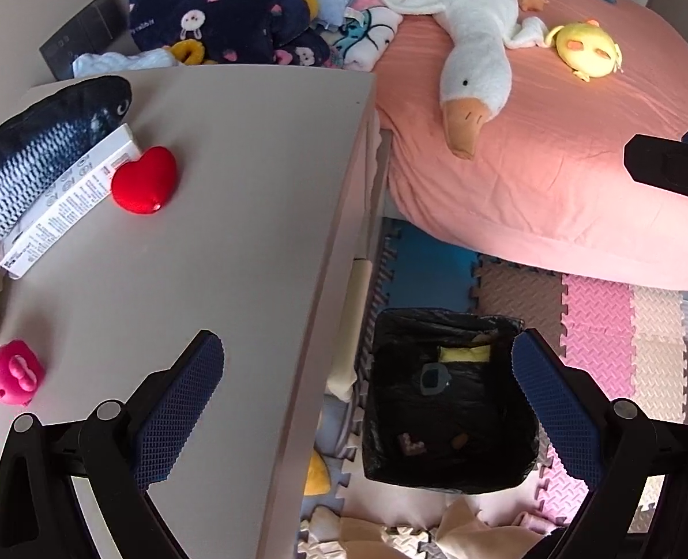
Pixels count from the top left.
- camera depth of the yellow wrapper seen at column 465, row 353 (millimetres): 855
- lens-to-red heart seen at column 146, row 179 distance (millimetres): 187
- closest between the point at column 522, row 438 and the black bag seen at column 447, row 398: point at column 522, row 438
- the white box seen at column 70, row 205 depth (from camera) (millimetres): 188
